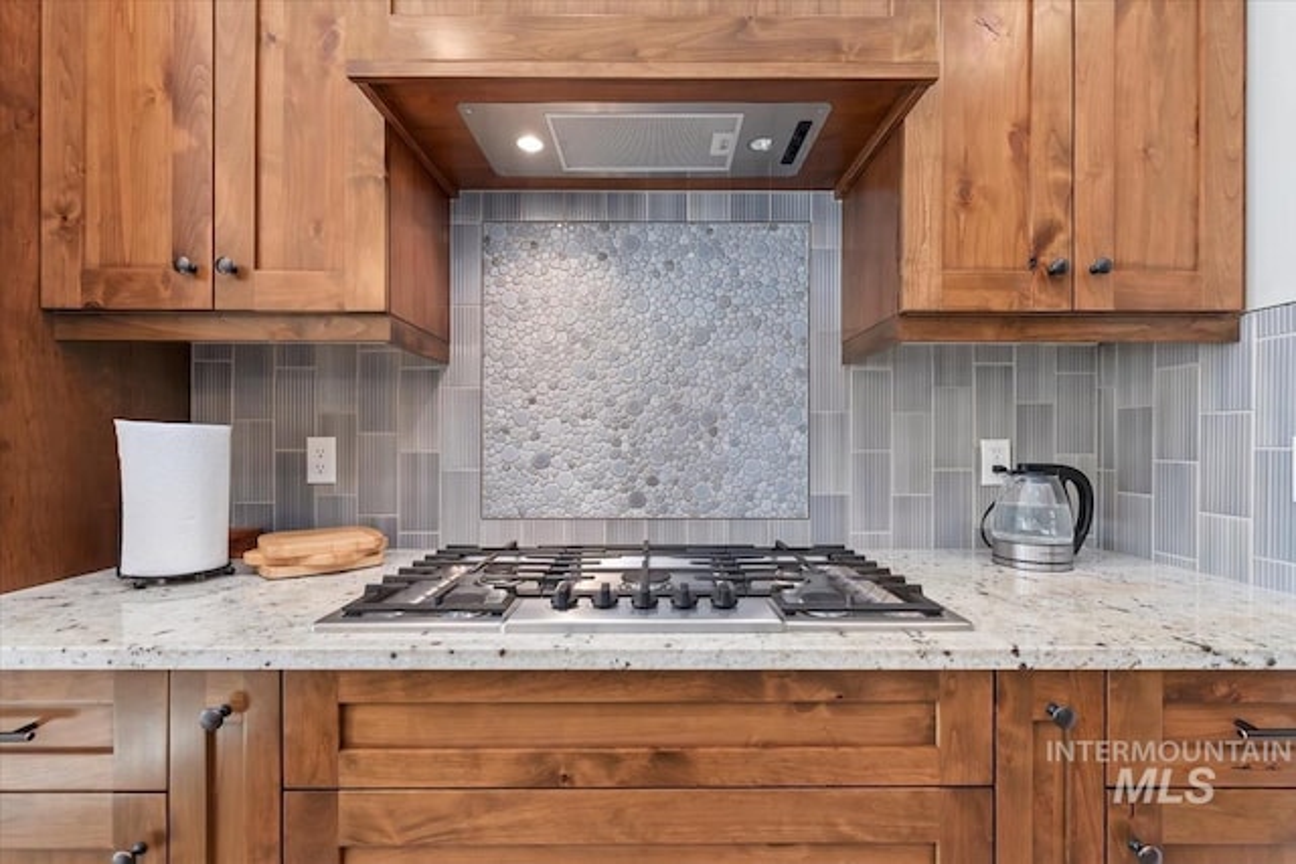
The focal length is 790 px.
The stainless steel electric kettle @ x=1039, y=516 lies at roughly 151 centimetres from the camera.
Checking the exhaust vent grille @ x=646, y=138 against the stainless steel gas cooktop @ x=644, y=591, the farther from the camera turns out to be the exhaust vent grille.
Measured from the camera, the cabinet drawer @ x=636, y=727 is 105 centimetres away.
